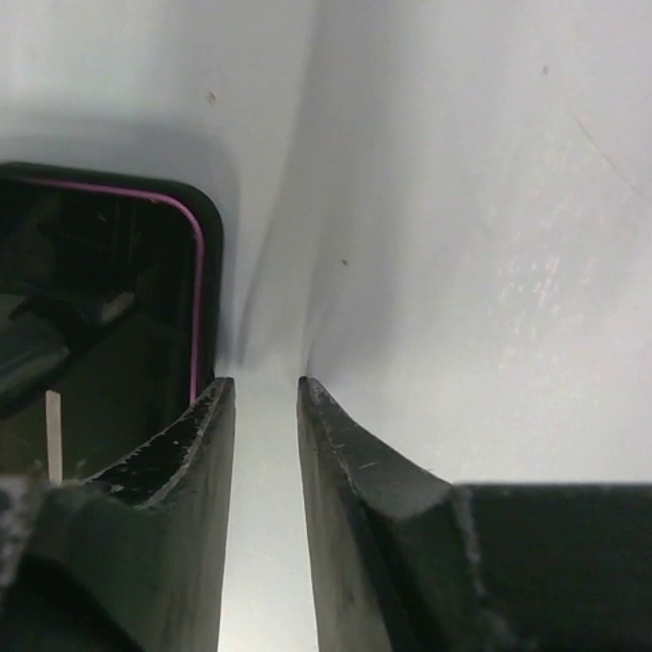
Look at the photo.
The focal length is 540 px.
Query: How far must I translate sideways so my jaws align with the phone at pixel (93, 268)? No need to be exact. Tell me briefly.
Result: About 5 cm to the left, I think.
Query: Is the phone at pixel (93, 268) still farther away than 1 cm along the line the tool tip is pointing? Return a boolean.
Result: true
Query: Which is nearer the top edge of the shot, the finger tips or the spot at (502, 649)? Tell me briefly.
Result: The finger tips are closer to the top edge than the spot at (502, 649).
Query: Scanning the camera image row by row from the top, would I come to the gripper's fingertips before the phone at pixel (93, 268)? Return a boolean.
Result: False.
